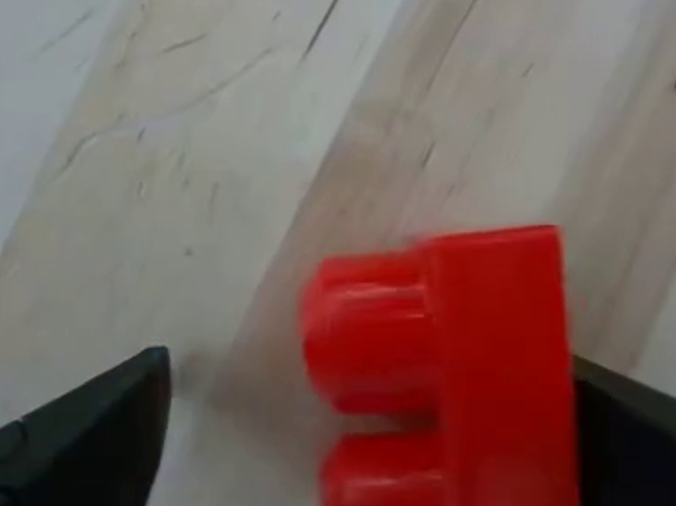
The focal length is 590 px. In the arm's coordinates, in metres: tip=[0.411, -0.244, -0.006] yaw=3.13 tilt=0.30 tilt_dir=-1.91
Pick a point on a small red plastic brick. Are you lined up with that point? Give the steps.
Small red plastic brick: pixel (455, 407)
Where the gripper would land: (352, 367)
Gap right in the picture ≈ 0.009 m
Gap up in the picture ≈ 0.000 m
Picture right, in the arm's axes = (cos(yaw), sin(yaw)) = (cos(3.13), sin(3.13)) = (-1.000, 0.012)
Picture up, in the arm's axes = (-sin(yaw), cos(yaw)) = (-0.012, -1.000)
Move = gap right × picture right + gap up × picture up = 0.009 × (-1.000, 0.012) + 0.000 × (-0.012, -1.000) = (-0.009, 0.000) m
New position = tip + move = (0.411, -0.244) + (-0.009, 0.000) = (0.402, -0.244) m
Distance to move = √((-0.009)² + 0.000²) = 0.009 m
Lined up (within 0.02 m)? 0.009 < 0.02, so yes
